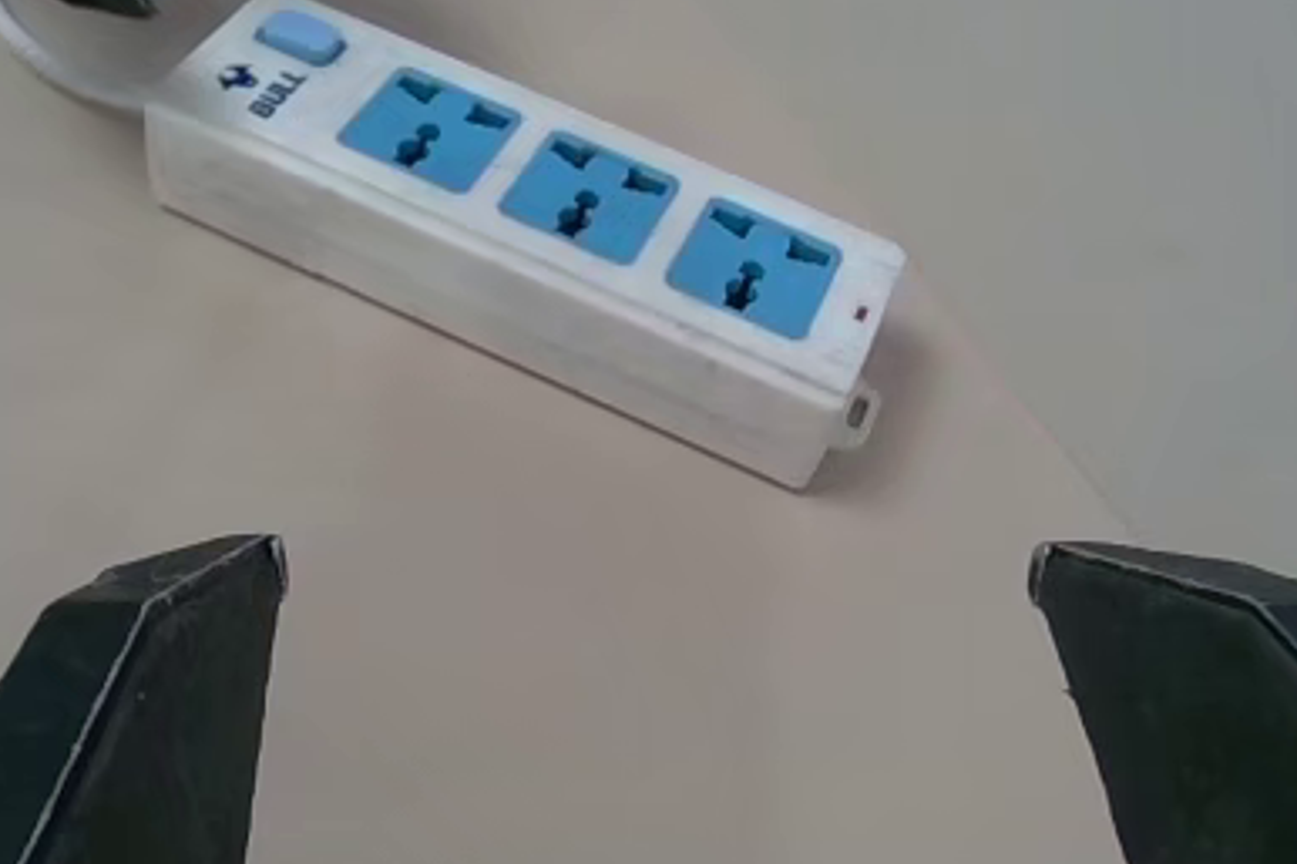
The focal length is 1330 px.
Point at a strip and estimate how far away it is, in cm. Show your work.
Pixel: (525, 223)
Endpoints: (177, 70), (868, 376)
Span in the image = √((868 − 177)² + (376 − 70)²) = 756 px
True span ≈ 18.0 cm
Depth = focal length × true span ÷ span in the image = 1330 × 18.0 ÷ 756 = 31.7 cm
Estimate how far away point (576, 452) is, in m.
0.309
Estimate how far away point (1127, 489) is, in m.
0.331
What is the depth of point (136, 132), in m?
0.350
